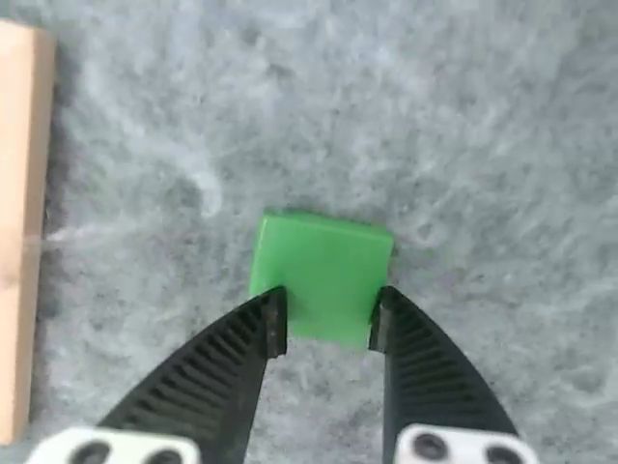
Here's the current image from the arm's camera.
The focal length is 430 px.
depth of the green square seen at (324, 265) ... 115 millimetres
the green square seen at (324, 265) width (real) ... 35 millimetres
